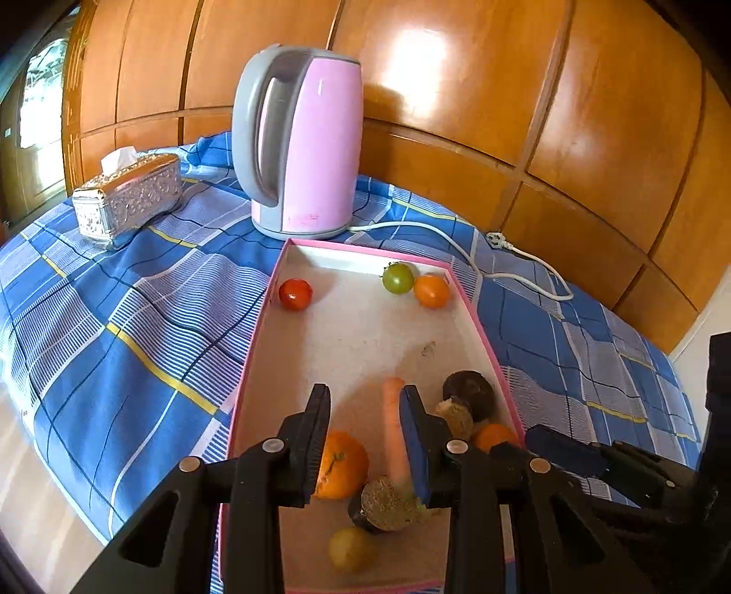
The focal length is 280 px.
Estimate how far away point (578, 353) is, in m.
0.32
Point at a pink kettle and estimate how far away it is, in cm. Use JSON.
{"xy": [298, 103], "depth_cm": 22.5}
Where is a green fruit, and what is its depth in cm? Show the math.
Location: (397, 279)
Endpoints: (390, 264), (404, 293)
Span in the image = √((404 - 390)² + (293 - 264)²) = 32 px
True span ≈ 3.3 cm
Distance from the camera = focal length × true span / span in the image = 280 × 3.3 / 32 = 28.9 cm
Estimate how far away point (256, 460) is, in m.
0.07
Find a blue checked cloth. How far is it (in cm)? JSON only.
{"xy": [125, 349], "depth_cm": 16.8}
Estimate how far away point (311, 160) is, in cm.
27.5
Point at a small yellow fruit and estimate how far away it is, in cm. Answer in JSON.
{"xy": [351, 545], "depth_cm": 10.6}
